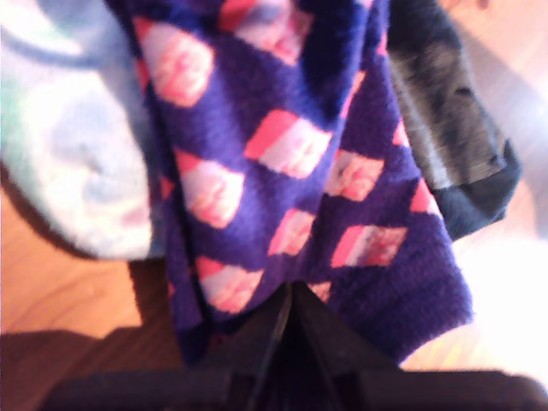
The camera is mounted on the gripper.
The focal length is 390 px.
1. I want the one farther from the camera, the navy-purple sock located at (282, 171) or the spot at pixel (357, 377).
navy-purple sock located at (282, 171)
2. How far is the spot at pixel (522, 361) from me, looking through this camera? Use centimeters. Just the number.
21.8
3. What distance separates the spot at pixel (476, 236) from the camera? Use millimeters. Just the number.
197
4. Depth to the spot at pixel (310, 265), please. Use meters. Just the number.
0.126
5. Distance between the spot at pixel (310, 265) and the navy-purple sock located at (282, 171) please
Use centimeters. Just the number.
3.5
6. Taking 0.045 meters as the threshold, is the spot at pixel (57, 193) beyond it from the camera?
yes
